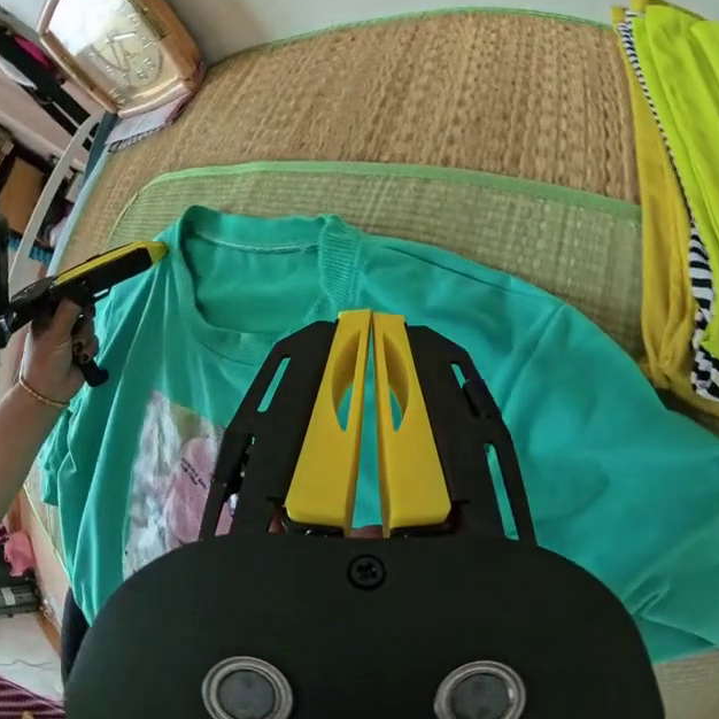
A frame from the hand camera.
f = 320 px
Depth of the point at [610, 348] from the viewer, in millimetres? 156 mm
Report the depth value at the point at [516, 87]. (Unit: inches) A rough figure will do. 8 in
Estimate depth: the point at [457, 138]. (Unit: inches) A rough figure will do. 8 in
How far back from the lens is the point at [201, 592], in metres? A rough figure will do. 0.04 m
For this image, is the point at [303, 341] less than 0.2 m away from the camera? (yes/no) yes
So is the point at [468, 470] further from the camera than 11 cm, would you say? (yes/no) no
